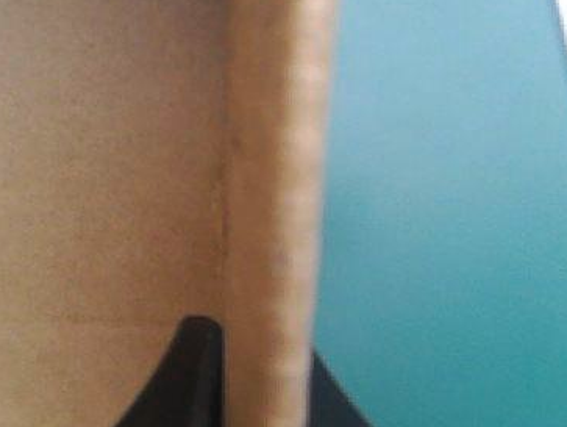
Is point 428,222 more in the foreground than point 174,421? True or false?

false

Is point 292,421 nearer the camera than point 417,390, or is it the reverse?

point 292,421

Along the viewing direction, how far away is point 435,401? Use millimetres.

199 mm

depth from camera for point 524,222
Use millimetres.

194 mm

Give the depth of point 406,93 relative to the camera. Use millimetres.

183 mm

